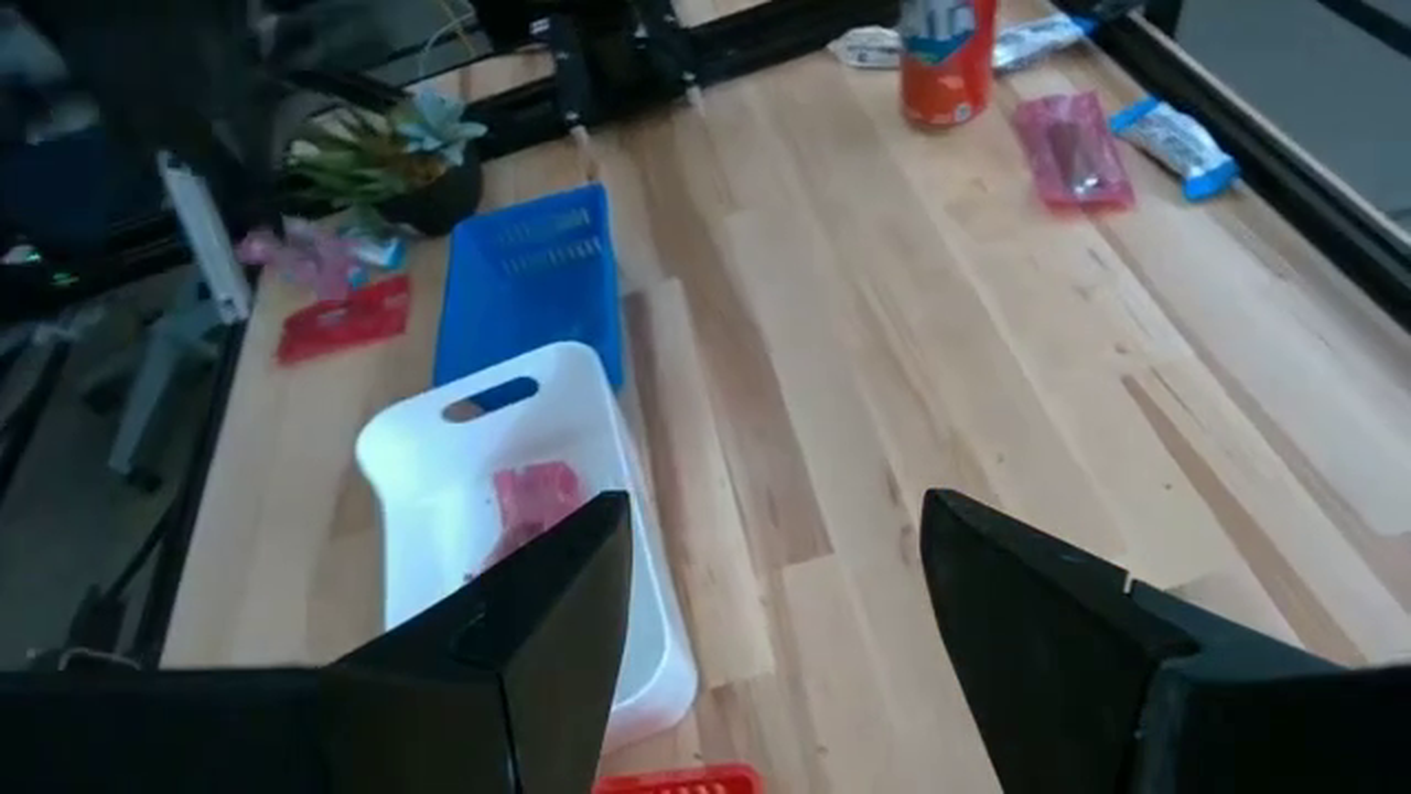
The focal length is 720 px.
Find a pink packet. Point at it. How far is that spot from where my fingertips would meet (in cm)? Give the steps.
Where the fingertips would meet: at (789, 519), depth ≈ 10.9 cm
Pink packet: at (1061, 122), depth ≈ 50.4 cm
Ahead = object depth - fingertip depth = 50.4 - 10.9 = 39.5 cm
Right of the fingertips ≈ 23.2 cm
Down from the fingertips ≈ -21.4 cm
Straight-line distance = √(ahead² + right² + down²) = √(39.5² + 23.2² + (-21.4)²) = 50.6 cm
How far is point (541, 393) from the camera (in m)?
0.407
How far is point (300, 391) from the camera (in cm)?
53.1
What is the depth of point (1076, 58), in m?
0.549
